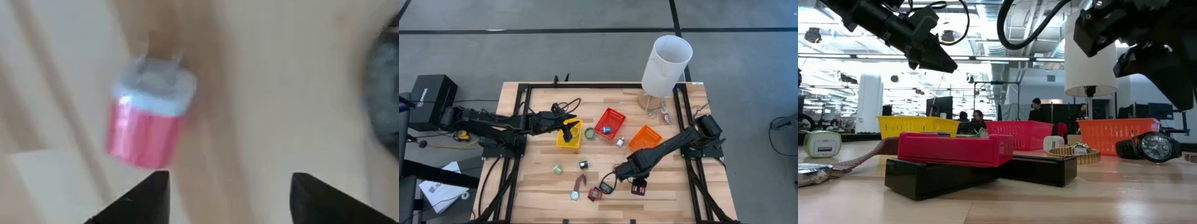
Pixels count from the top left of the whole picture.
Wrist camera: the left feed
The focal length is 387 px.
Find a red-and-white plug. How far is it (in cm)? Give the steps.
Pixel: (149, 114)
Endpoints: (127, 164), (166, 59)
Size in pixels = √((166 − 127)² + (164 − 59)²) = 112 px
Physical size ≈ 4.5 cm
Depth = focal length × physical size / size in pixels = 387 × 4.5 / 112 = 15.5 cm
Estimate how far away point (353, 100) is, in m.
0.16
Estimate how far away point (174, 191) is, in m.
0.20
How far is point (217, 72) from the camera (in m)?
0.16
